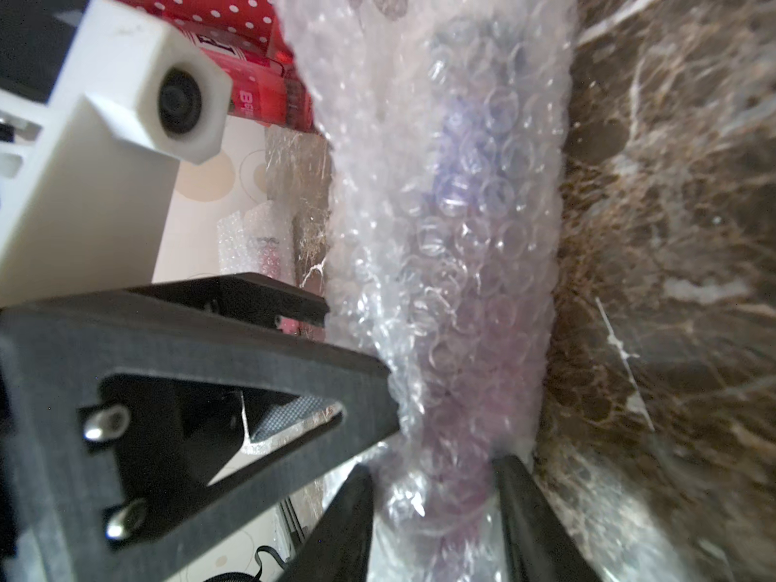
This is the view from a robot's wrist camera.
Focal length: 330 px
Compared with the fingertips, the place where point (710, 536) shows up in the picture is lower.
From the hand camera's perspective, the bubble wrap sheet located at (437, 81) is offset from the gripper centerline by 95 mm up.
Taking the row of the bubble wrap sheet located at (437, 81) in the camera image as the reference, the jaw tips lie below it.
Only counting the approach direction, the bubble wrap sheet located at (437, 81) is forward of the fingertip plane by 30 mm.
